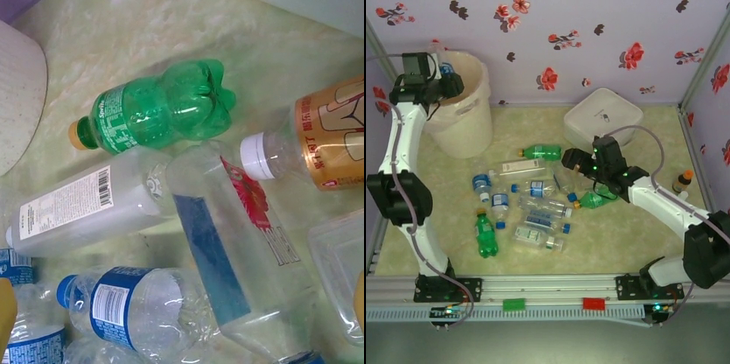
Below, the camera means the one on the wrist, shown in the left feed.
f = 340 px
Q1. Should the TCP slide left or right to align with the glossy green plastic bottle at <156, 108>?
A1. Confirmed: left.

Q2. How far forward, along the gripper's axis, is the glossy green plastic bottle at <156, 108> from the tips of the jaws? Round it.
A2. About 17 centimeters along the axis.

